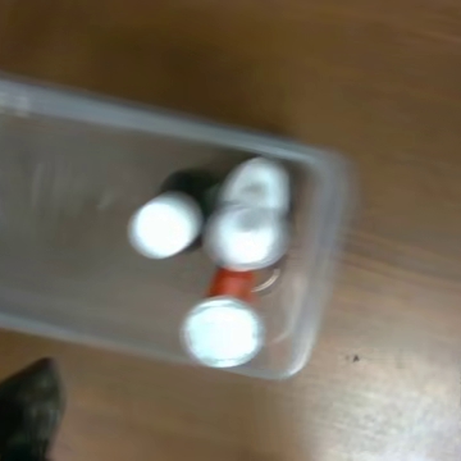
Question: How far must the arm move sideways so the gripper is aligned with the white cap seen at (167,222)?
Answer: Left by 1.6 in

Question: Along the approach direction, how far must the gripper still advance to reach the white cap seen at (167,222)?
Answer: Approximately 4.6 in

